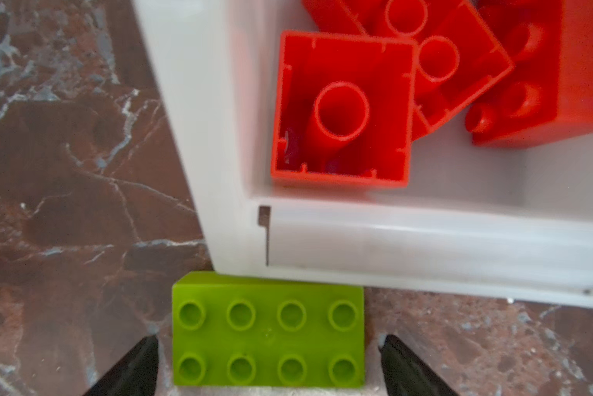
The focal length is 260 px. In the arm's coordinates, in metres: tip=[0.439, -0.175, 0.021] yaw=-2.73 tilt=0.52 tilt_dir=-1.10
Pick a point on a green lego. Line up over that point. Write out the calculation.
Green lego: pixel (268, 328)
Going straight down, the gripper lands at: (266, 354)
Error right in the picture ≈ 0.001 m
Error up in the picture ≈ 0.012 m
Picture right, in the arm's axes = (cos(yaw), sin(yaw)) = (cos(-2.73), sin(-2.73)) = (-0.916, -0.400)
Picture up, in the arm's axes = (-sin(yaw), cos(yaw)) = (0.400, -0.916)
Move = error right · picture right + error up · picture up = 0.001 · (-0.916, -0.400) + 0.012 · (0.400, -0.916) = (0.004, -0.011) m
New position = tip + move = (0.439, -0.175) + (0.004, -0.011) = (0.443, -0.186) m
Distance to move = √(0.004² + (-0.011)²) = 0.012 m
Lined up already (within 0.02 m)? 0.012 < 0.02, so yes
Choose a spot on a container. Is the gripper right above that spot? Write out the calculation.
Container: pixel (421, 238)
Going straight down, the gripper lands at: (266, 354)
Error right in the picture ≈ 0.038 m
Error up in the picture ≈ 0.041 m
Picture right, in the arm's axes = (cos(yaw), sin(yaw)) = (cos(-2.73), sin(-2.73)) = (-0.916, -0.400)
Picture up, in the arm's axes = (-sin(yaw), cos(yaw)) = (0.400, -0.916)
Move = error right · picture right + error up · picture up = 0.038 · (-0.916, -0.400) + 0.041 · (0.400, -0.916) = (-0.018, -0.053) m
New position = tip + move = (0.439, -0.175) + (-0.018, -0.053) = (0.421, -0.228) m
Distance to move = √((-0.018)² + (-0.053)²) = 0.056 m
Lined up (within 0.02 m)? 0.056 ≥ 0.02, so no
